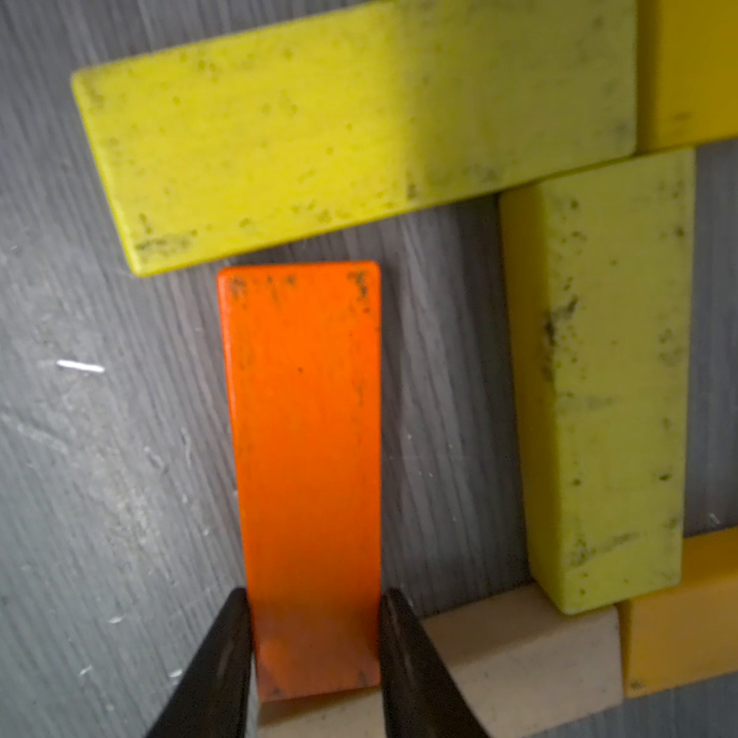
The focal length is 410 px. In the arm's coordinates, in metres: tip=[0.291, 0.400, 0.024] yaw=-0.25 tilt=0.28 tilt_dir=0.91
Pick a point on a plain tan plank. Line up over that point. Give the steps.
Plain tan plank: pixel (519, 651)
Where the gripper would land: (328, 607)
Offset right in the image ~ 0.045 m
Offset up in the image ~ -0.009 m
Image right, in the arm's axes = (cos(yaw), sin(yaw)) = (cos(-0.25), sin(-0.25)) = (0.969, -0.247)
Image up, in the arm's axes = (-sin(yaw), cos(yaw)) = (0.247, 0.969)
Move = offset right * image right + offset up * image up = 0.045 * (0.969, -0.247) + (-0.009) * (0.247, 0.969) = (0.041, -0.020) m
Goal = tip + move = (0.291, 0.400) + (0.041, -0.020) = (0.332, 0.380) m
Distance to move = sqrt(0.041**2 + (-0.020)**2) = 0.046 m
Lined up to begin with (within 0.02 m)? 0.046 >= 0.02, so no
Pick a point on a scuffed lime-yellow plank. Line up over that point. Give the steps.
Scuffed lime-yellow plank: pixel (355, 126)
Where the gripper would land: (328, 607)
Offset right in the image ~ 0.003 m
Offset up in the image ~ 0.092 m
Image right, in the arm's axes = (cos(yaw), sin(yaw)) = (cos(-0.25), sin(-0.25)) = (0.969, -0.247)
Image up, in the arm's axes = (-sin(yaw), cos(yaw)) = (0.247, 0.969)
Move = offset right * image right + offset up * image up = 0.003 * (0.969, -0.247) + 0.092 * (0.247, 0.969) = (0.026, 0.088) m
Goal = tip + move = (0.291, 0.400) + (0.026, 0.088) = (0.317, 0.488) m
Distance to move = sqrt(0.026**2 + 0.088**2) = 0.092 m
Lined up to begin with (within 0.02 m)? 0.092 >= 0.02, so no
